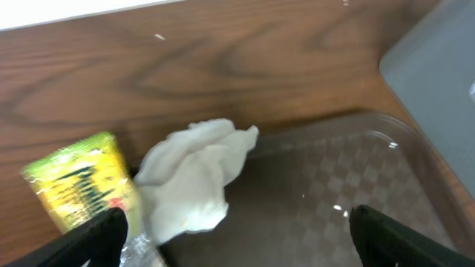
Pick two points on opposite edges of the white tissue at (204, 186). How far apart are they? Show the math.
Actual span ≈ 7.5 cm
Edges: (188, 129), (215, 225)
Span in the image = sqrt((215 - 188)^2 + (225 - 129)^2) = 100 px
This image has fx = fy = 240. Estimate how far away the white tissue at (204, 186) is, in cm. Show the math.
Depth = focal length * actual span / span in the image = 240 * 7.5 / 100 = 18.0 cm
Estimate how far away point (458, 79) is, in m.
0.191
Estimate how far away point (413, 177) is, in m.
0.213
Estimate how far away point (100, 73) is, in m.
0.236
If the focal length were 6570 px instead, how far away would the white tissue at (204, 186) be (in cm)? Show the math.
Depth = focal length * actual span / span in the image = 6570 * 7.5 / 100 = 492.8 cm
